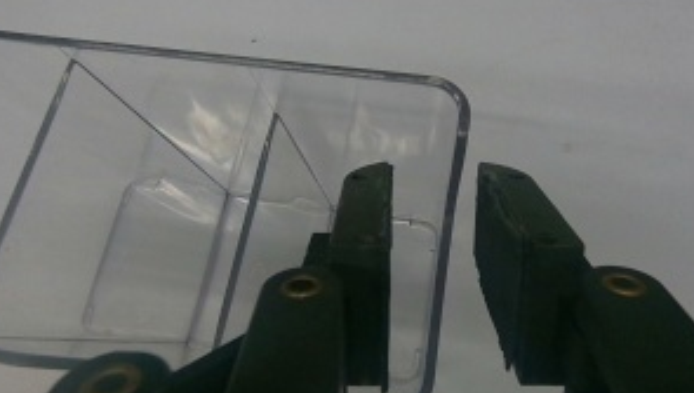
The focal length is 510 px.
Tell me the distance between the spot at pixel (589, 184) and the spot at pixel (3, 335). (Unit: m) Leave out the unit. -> 0.224
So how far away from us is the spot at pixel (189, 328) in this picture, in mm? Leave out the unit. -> 191
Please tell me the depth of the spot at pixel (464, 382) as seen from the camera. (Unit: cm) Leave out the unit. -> 17.2
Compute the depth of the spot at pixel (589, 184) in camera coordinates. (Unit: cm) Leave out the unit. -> 18.5
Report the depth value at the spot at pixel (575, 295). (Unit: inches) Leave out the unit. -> 2.8
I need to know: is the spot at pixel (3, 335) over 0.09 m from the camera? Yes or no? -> yes
